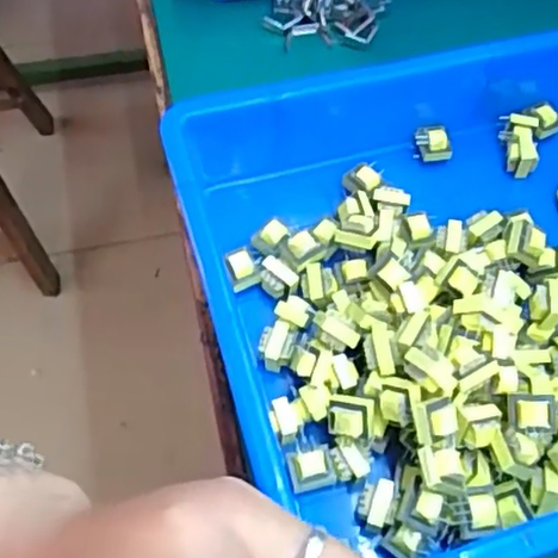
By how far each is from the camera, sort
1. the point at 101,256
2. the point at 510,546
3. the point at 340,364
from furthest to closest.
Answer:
the point at 101,256
the point at 340,364
the point at 510,546

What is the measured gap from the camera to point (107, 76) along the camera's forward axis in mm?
1337

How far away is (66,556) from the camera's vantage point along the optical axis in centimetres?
20.7

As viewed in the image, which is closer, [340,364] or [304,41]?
[340,364]

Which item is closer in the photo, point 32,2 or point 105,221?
point 105,221

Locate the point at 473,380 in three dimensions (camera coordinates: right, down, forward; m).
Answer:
(0.085, 0.043, 0.321)

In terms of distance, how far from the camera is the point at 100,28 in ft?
5.266

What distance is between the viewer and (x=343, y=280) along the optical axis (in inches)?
14.87

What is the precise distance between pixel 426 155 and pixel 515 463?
7.21 inches

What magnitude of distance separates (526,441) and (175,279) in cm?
96.2

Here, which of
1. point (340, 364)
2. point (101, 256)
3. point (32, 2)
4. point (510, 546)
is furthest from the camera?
point (32, 2)

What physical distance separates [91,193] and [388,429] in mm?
1091

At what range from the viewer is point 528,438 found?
0.318m

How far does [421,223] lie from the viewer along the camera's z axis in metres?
0.390

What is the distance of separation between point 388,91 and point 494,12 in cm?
19.2

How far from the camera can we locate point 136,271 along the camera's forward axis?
4.020 ft

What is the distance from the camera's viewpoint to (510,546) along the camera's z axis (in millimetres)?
272

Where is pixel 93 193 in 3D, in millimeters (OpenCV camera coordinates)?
(-335, -157, 1333)

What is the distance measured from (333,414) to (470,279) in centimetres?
9.4

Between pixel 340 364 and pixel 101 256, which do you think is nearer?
pixel 340 364

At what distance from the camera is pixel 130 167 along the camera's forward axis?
1.335 metres

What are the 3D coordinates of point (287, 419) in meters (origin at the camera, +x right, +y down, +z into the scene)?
(0.004, 0.062, 0.336)

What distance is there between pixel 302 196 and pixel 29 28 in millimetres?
1394
